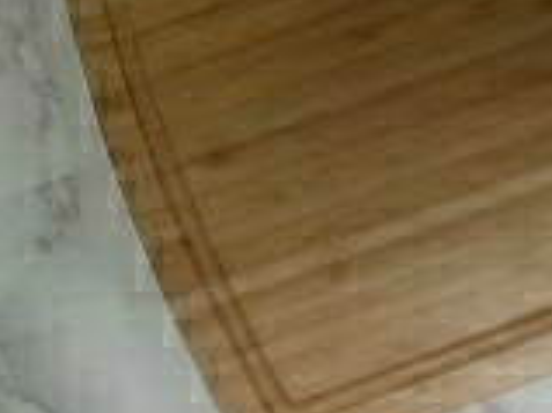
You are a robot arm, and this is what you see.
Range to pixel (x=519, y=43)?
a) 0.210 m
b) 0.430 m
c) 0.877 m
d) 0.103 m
b)
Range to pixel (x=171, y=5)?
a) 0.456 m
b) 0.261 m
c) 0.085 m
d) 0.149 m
a)
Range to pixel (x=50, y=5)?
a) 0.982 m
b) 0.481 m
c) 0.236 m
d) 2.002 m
b)
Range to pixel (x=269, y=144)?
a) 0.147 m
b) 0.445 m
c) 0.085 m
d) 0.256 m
b)
